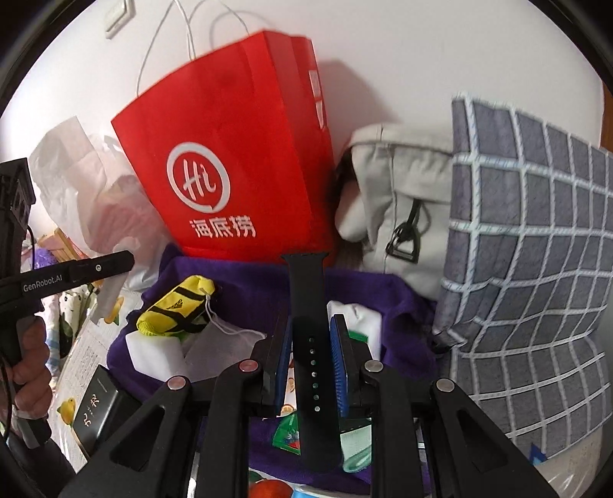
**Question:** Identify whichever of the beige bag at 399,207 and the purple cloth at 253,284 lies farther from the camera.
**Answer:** the purple cloth

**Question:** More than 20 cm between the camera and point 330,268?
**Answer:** yep

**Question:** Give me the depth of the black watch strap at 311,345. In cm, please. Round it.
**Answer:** about 11 cm

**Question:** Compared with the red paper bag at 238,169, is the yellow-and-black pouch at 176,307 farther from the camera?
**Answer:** yep

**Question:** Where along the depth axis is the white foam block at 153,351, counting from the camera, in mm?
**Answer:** about 197 mm

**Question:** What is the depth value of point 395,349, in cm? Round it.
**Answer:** about 18 cm

